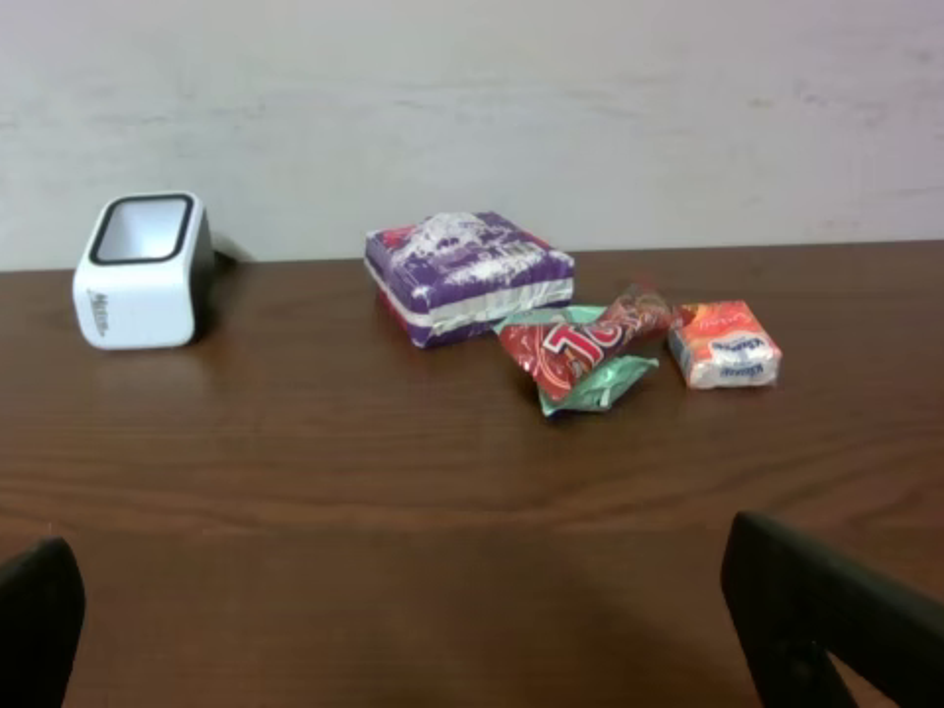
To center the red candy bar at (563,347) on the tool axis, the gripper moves 4 inches right and 3 inches down.
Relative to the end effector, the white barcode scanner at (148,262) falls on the left.
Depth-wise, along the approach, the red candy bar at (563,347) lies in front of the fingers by 10 inches.
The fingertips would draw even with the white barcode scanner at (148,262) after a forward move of 15 inches.
